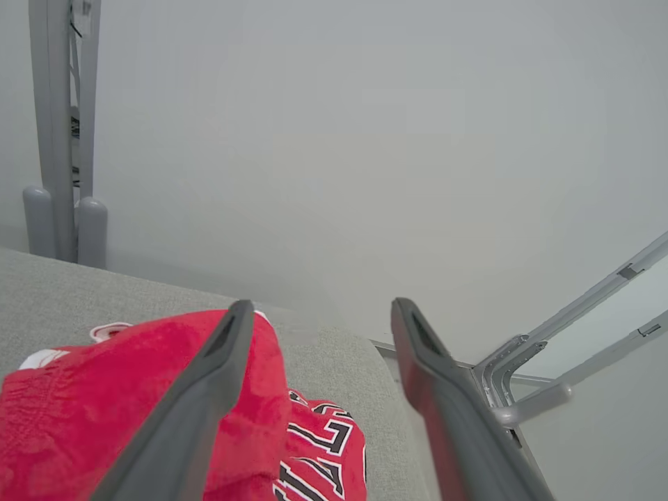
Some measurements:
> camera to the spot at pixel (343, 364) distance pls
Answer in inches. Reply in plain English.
The camera is separated from the spot at pixel (343, 364) by 14.1 inches.
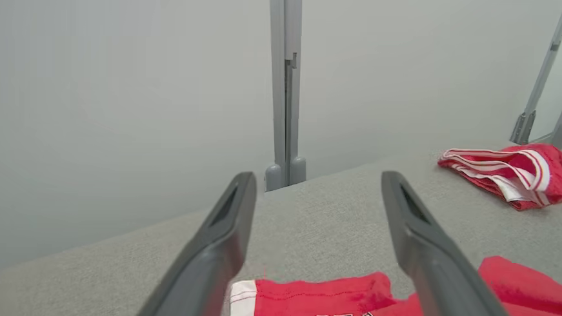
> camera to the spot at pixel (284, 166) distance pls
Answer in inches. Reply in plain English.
The camera is separated from the spot at pixel (284, 166) by 32.0 inches.
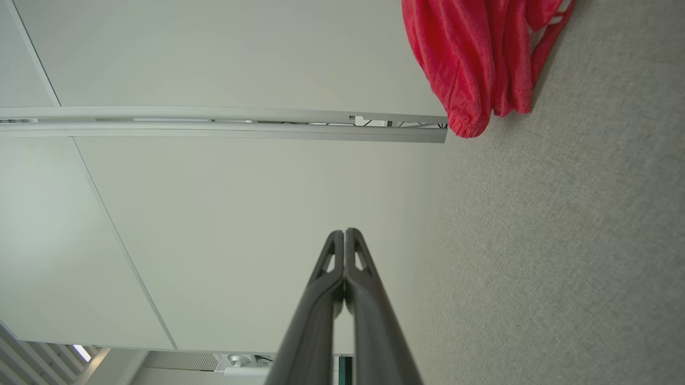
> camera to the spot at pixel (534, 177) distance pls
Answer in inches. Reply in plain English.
The camera is separated from the spot at pixel (534, 177) by 7.3 inches.
